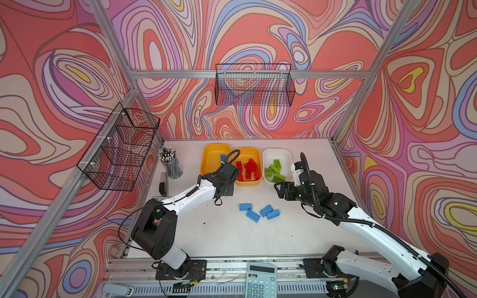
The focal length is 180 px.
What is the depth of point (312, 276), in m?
0.731
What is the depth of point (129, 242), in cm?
83.2
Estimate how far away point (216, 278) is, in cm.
72.9
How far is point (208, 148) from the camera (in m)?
1.123
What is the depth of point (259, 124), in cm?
120.8
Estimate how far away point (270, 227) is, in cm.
87.6
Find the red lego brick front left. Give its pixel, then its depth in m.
(257, 174), 1.041 m
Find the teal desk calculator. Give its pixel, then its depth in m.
(261, 277), 0.709 m
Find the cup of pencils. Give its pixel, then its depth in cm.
(167, 156), 91.5 cm
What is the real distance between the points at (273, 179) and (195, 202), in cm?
57.3
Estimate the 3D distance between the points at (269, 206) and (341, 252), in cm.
35.0
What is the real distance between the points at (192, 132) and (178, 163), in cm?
30.3
